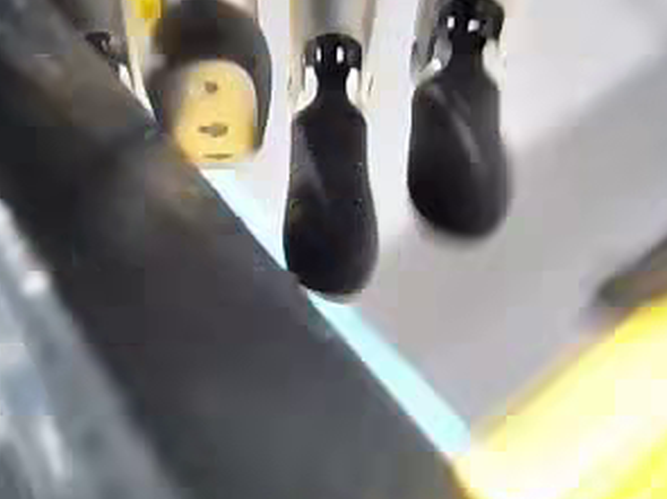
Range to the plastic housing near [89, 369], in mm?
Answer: 64 mm
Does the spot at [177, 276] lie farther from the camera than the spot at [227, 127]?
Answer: no
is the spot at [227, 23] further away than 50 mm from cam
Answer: yes
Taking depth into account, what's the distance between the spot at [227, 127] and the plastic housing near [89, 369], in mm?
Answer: 68 mm
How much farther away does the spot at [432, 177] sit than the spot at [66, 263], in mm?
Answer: 49 mm
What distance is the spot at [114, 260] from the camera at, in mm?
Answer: 75 mm
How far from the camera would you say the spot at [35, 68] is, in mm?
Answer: 86 mm
